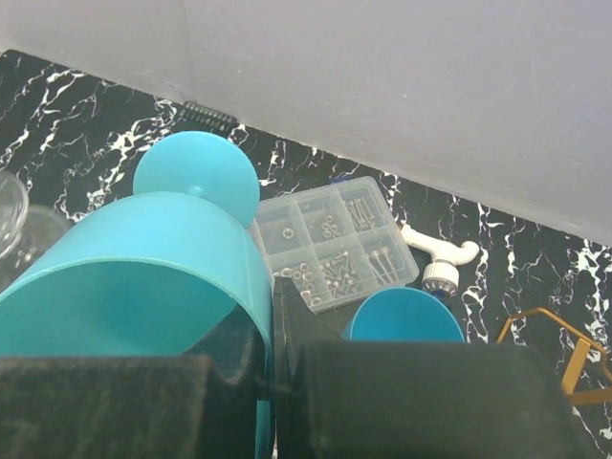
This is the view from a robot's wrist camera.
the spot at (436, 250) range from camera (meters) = 0.494
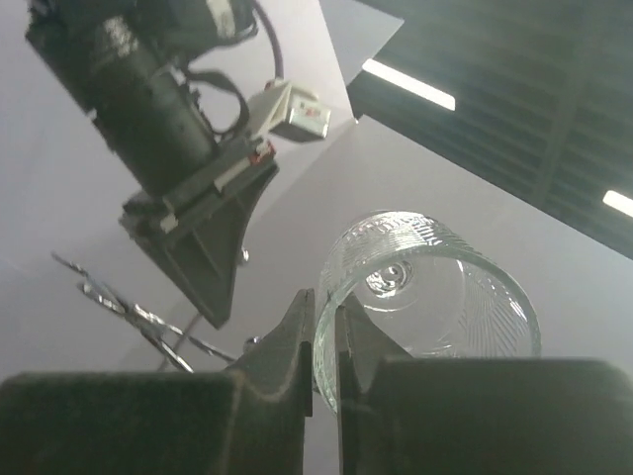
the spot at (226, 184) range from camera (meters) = 0.273
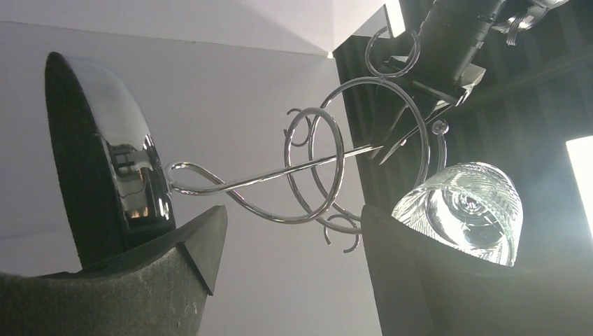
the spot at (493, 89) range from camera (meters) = 1.688
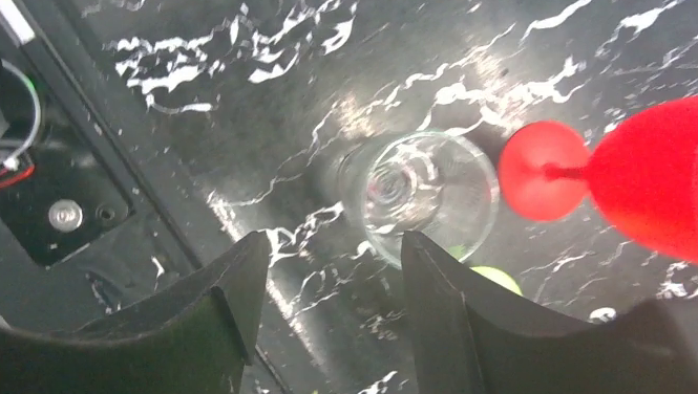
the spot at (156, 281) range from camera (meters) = 0.308
